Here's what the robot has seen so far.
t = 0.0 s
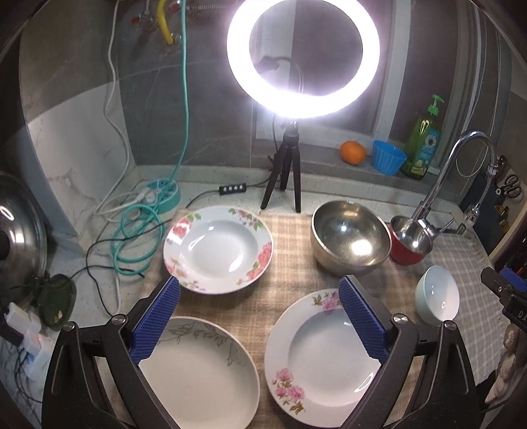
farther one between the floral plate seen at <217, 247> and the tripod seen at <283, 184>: tripod
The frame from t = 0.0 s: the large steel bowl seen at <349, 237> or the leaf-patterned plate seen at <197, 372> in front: leaf-patterned plate
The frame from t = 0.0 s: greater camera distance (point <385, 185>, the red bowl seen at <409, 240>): point <385, 185>
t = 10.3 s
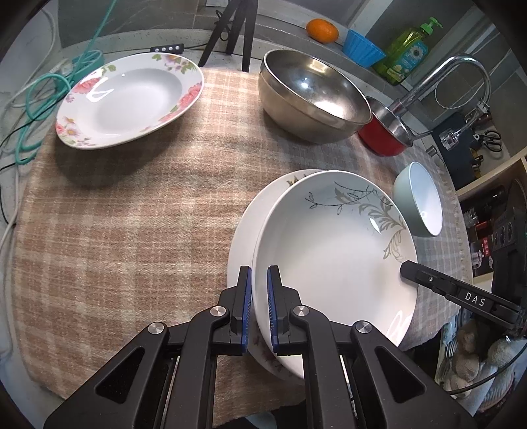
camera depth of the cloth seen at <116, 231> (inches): 5.5
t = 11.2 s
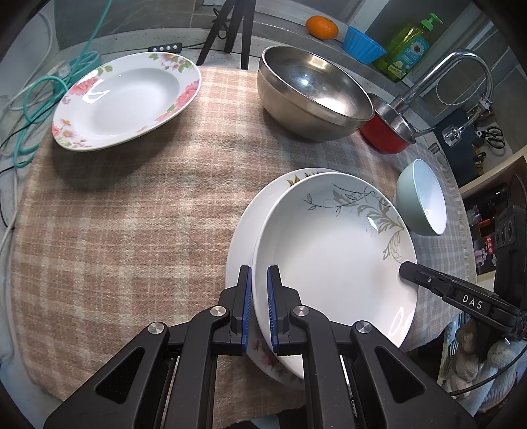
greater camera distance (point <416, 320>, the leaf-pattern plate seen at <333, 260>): point <416, 320>
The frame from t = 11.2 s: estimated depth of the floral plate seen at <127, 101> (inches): 6.9
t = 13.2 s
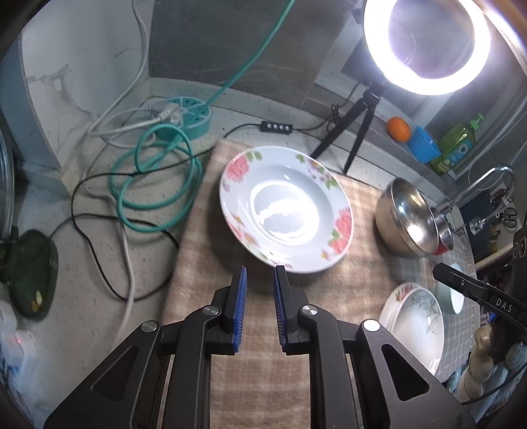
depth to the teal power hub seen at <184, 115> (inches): 12.2
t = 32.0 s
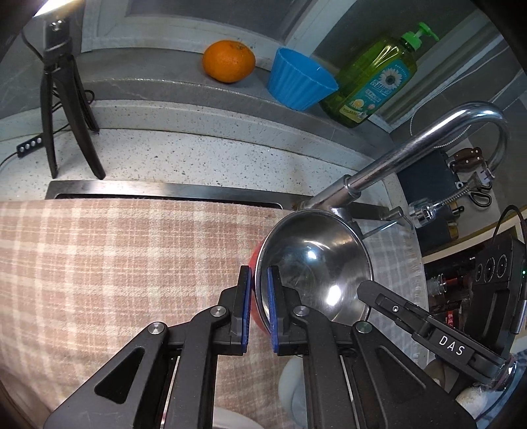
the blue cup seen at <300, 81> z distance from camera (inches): 9.0
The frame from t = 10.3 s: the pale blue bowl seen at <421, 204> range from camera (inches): 9.7
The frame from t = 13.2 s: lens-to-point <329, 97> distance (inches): 16.0
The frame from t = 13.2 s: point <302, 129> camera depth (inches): 16.5
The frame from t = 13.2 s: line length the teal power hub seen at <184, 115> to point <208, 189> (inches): 7.0
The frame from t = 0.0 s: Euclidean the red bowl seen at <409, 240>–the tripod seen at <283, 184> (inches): 13.4
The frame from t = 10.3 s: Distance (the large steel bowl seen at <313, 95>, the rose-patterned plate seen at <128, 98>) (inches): 9.5
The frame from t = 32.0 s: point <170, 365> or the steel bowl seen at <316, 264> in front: point <170, 365>
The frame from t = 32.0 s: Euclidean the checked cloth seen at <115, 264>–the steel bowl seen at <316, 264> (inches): 7.5
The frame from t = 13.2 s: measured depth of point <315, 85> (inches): 16.4
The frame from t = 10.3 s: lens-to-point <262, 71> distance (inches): 6.6
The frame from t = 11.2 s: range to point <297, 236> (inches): 6.4
